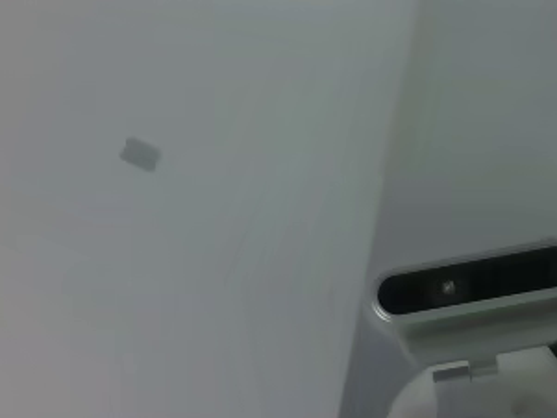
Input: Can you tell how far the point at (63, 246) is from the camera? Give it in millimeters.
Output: Around 901 mm.
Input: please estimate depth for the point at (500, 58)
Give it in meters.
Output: Around 1.047 m.
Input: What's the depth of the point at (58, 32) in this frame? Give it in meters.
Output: Around 0.884 m.
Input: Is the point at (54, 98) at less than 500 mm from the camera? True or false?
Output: False.
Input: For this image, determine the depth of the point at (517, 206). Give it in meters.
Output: Around 1.070 m.
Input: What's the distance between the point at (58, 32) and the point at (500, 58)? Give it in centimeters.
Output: Around 41.4 cm.
